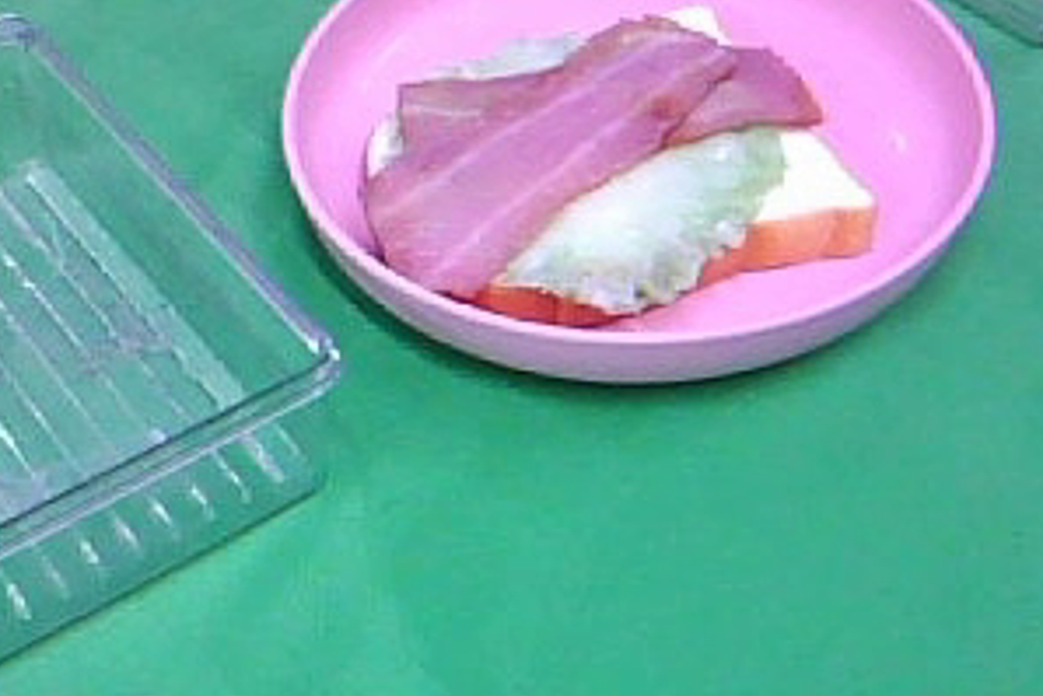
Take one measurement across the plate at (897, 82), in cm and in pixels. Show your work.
Actual size ≈ 20.7 cm
Edge pixels: (285, 139), (992, 139)
Apparent size = 992 - 285 = 707 px
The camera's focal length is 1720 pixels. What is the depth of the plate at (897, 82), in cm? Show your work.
Distance from the camera = focal length * actual size / apparent size = 1720 * 20.7 / 707 = 50.4 cm
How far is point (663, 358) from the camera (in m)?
0.462
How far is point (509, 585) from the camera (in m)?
0.443
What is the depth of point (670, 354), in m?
0.461
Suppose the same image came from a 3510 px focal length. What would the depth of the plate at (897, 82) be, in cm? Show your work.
Distance from the camera = focal length * actual size / apparent size = 3510 * 20.7 / 707 = 102.8 cm
